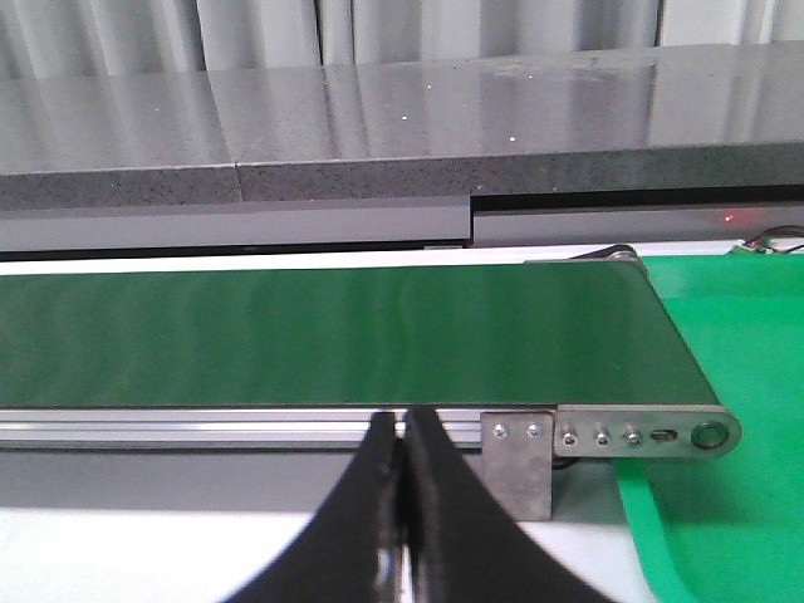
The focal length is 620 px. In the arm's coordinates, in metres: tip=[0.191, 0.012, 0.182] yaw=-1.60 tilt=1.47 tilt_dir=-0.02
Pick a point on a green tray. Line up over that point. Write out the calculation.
Green tray: pixel (741, 503)
Going straight down, the gripper lands: below the picture
Error right in the picture: about 0.161 m
Error up in the picture: about 0.146 m
Picture right, in the arm's axes = (cos(yaw), sin(yaw)) = (cos(-1.60), sin(-1.60)) = (-0.029, -1.000)
Picture up, in the arm's axes = (-sin(yaw), cos(yaw)) = (1.000, -0.029)
Move = error right * picture right + error up * picture up = 0.161 * (-0.029, -1.000) + 0.146 * (1.000, -0.029) = (0.141, -0.165) m
New position = tip + move = (0.191, 0.012) + (0.141, -0.165) = (0.332, -0.153) m
Length of the move = sqrt(0.141^2 + (-0.165)^2) = 0.217 m
Lined up to begin with (within 0.02 m)? 0.217 >= 0.02, so no
